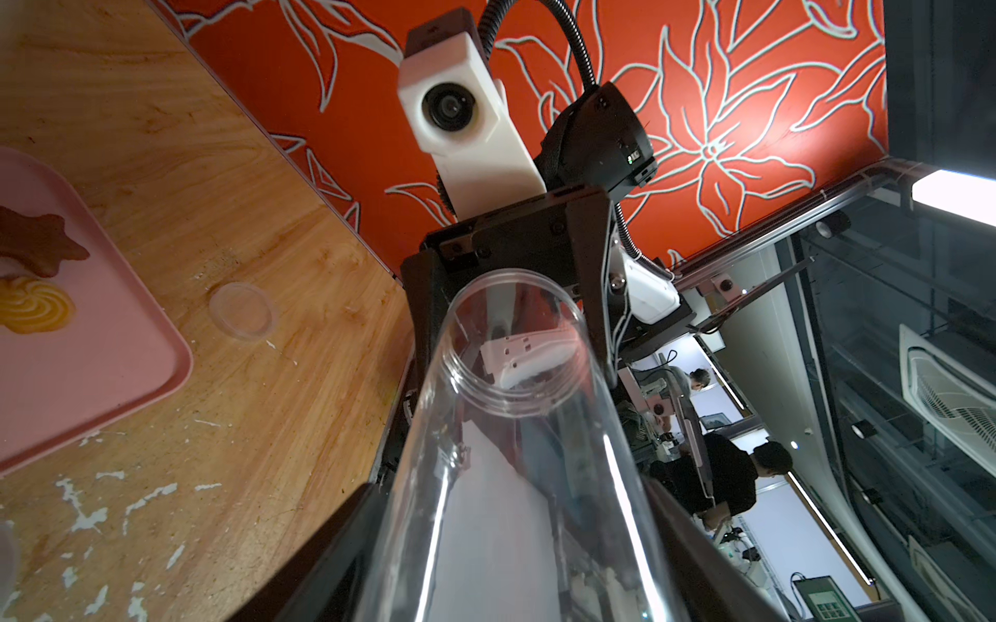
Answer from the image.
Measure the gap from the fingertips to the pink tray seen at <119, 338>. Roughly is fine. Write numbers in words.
Thirty-seven centimetres.
